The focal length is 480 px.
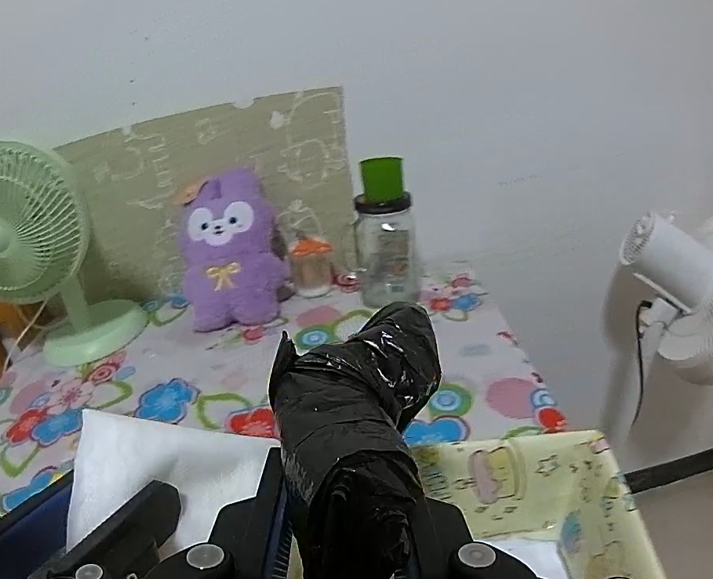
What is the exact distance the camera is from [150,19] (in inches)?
22.47

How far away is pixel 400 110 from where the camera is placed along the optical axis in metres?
0.658

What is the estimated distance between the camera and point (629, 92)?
2.126 feet

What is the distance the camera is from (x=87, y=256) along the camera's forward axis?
707 mm

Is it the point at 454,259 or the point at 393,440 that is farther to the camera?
the point at 454,259

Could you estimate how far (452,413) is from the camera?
0.422m

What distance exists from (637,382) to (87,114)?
3.739 feet

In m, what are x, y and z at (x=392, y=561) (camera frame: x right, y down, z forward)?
(0.007, 0.051, 0.080)

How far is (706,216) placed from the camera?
0.735 m

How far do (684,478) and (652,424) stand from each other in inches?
13.12

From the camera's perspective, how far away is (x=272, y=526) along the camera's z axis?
0.085 m

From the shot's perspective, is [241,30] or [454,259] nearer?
[241,30]

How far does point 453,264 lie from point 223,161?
1.229 ft

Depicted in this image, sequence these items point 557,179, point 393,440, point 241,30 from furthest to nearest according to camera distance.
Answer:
point 557,179 > point 241,30 > point 393,440

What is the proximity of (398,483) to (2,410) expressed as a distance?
0.625 metres

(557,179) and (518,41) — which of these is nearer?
(518,41)

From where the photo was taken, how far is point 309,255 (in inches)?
24.86

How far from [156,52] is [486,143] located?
19.63 inches

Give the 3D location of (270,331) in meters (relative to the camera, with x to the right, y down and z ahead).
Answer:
(-0.108, 0.052, 0.601)

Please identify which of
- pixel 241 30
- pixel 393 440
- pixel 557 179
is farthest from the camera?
pixel 557 179

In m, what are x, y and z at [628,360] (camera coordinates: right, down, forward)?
(0.550, 0.130, 0.856)

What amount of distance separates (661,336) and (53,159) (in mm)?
870

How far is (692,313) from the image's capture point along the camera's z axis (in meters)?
0.604
